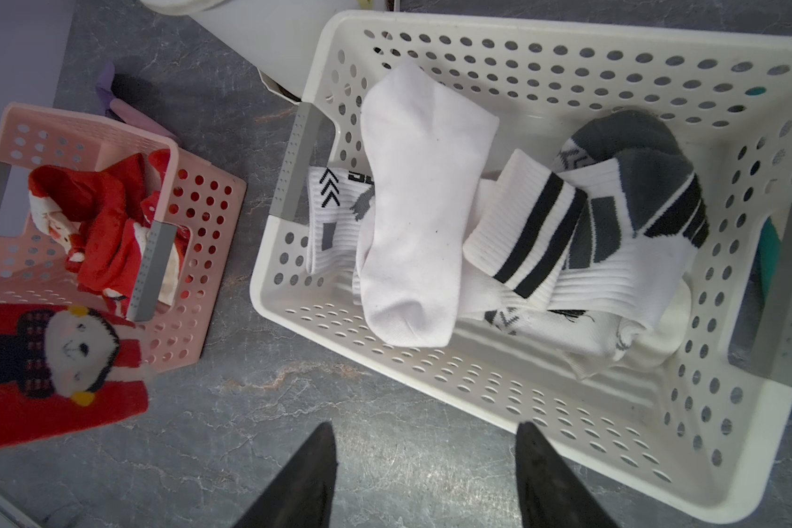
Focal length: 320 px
- the white basket seen at (763,104) or the plain white sock seen at (428,132) closer to fingers
(A) the white basket
(B) the plain white sock
- B
